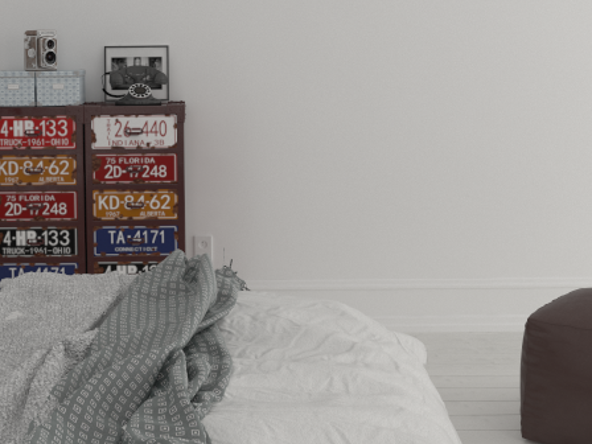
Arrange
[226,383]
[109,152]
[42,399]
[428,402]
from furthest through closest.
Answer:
[109,152] > [428,402] > [226,383] > [42,399]

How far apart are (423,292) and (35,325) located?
8.62ft

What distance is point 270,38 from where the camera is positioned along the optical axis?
4591 millimetres

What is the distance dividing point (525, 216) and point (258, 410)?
297 cm

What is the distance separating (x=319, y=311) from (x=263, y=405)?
79 cm

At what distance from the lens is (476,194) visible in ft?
15.6

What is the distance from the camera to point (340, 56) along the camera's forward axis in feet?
15.2

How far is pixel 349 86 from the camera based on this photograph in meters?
4.65

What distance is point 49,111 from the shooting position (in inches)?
169

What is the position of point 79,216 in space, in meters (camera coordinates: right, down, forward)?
(-0.81, -0.02, 4.35)

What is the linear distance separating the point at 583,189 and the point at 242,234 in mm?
1361

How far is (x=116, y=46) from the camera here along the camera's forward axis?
4.54m

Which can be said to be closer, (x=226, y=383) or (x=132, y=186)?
(x=226, y=383)

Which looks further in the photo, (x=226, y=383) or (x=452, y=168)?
(x=452, y=168)

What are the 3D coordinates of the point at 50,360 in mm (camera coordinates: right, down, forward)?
(-443, 250, 2112)

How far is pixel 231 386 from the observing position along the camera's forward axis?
2.19m

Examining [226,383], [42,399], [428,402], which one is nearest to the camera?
[42,399]

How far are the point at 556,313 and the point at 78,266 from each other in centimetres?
181

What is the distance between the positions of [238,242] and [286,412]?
273 centimetres

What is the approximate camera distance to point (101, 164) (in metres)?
4.33

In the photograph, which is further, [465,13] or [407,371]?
[465,13]

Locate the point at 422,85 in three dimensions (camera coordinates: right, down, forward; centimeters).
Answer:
(49, -54, 467)

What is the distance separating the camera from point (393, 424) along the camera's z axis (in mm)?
2036
